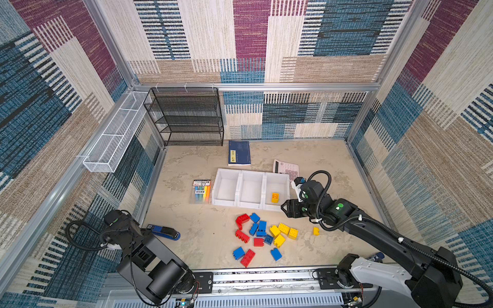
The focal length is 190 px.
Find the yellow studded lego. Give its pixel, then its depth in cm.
(283, 228), 86.5 cm
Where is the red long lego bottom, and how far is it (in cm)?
(245, 261), 78.4 cm
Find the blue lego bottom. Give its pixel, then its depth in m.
(276, 254), 0.813 m
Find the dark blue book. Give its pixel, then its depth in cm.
(239, 151), 116.7 cm
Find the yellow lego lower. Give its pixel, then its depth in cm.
(279, 241), 82.9 cm
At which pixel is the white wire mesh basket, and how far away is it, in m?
(103, 156), 0.712 m
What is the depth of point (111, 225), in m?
0.577
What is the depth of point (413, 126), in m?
0.779
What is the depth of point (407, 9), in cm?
74.6
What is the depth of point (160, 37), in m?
0.791
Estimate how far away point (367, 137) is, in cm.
109.6
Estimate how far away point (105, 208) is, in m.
0.779
